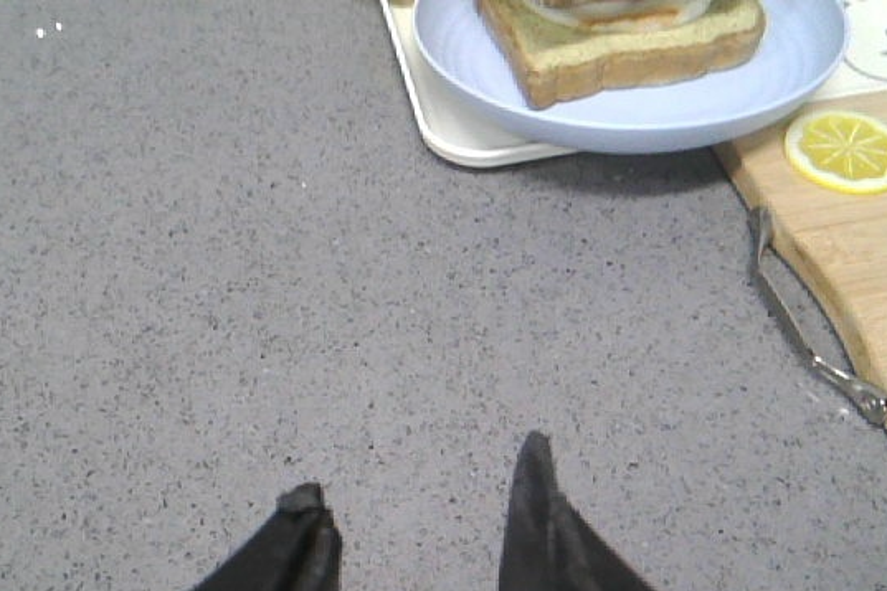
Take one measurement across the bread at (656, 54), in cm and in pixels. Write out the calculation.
Actual size ≈ 12.9 cm
Endpoints: (504, 54), (752, 54)
Apparent size = 752 - 504 = 248 px
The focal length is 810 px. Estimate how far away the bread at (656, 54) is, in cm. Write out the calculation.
Depth = focal length · actual size / apparent size = 810 · 12.9 / 248 = 42.1 cm
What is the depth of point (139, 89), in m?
0.472
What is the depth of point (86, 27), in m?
0.510
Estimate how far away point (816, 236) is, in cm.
36.7
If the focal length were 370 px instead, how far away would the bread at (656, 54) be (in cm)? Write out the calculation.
Depth = focal length · actual size / apparent size = 370 · 12.9 / 248 = 19.2 cm
